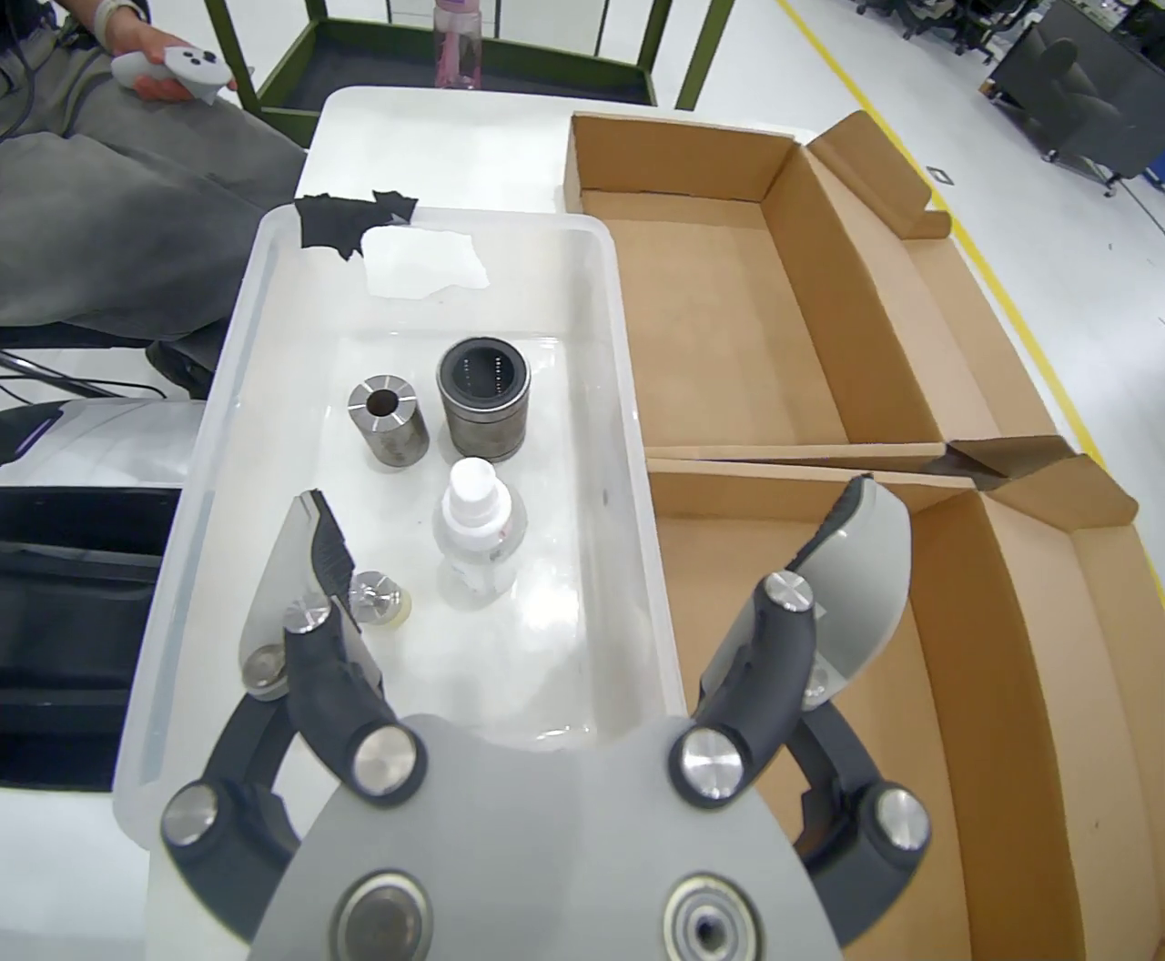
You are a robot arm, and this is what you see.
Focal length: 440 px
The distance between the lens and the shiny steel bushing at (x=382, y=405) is 25.9 cm.
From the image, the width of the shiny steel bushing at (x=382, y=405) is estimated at 3.5 cm.
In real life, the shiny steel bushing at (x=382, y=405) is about 5.8 cm long.
